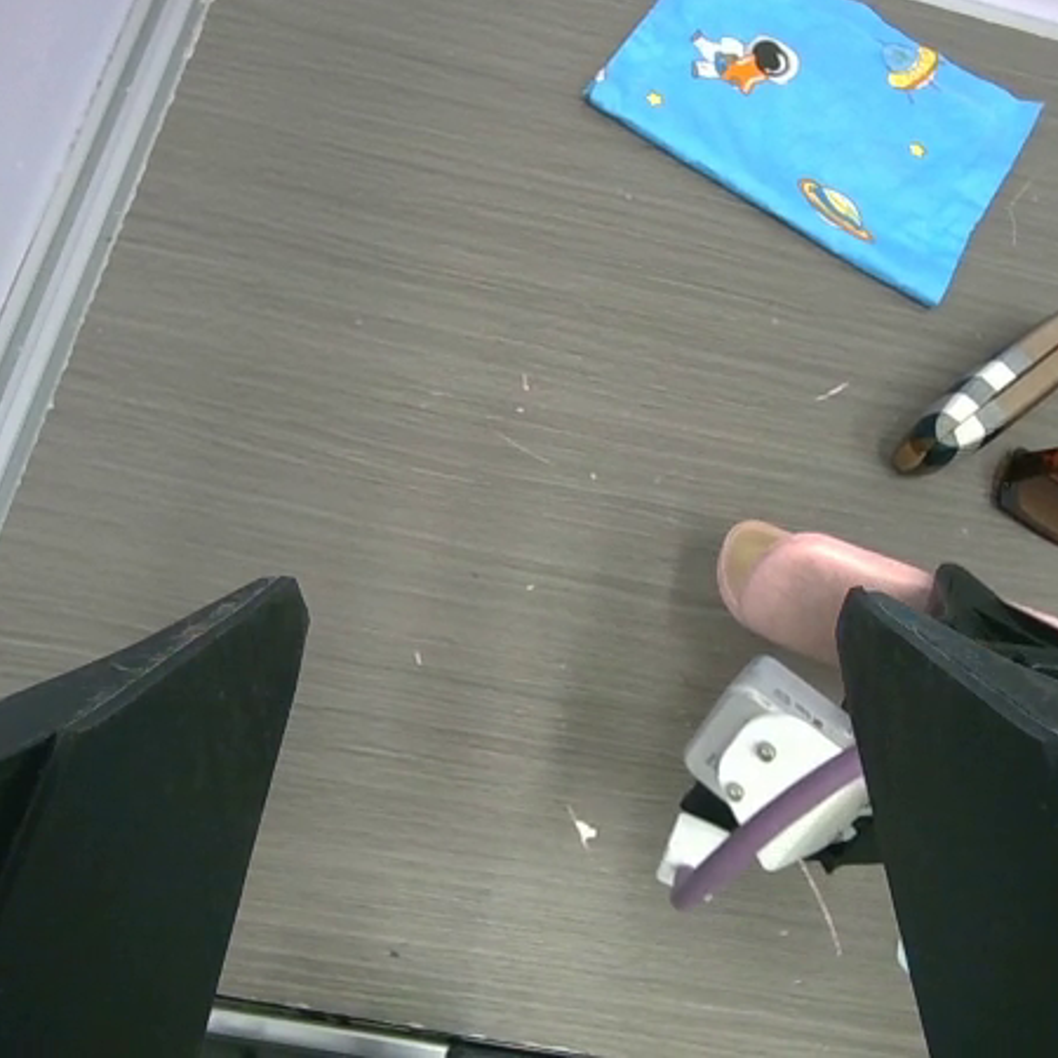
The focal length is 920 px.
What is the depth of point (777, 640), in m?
0.436
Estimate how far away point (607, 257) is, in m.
0.562
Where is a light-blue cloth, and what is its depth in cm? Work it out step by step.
Location: (760, 76)
Edge pixels: (651, 10), (987, 209)
Size in the image = sqrt((987 - 651)**2 + (209 - 10)**2) = 391 px
Real size ~ 26.2 cm
Distance = focal length * real size / size in the image = 920 * 26.2 / 391 = 61.6 cm
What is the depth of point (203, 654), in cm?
11.0
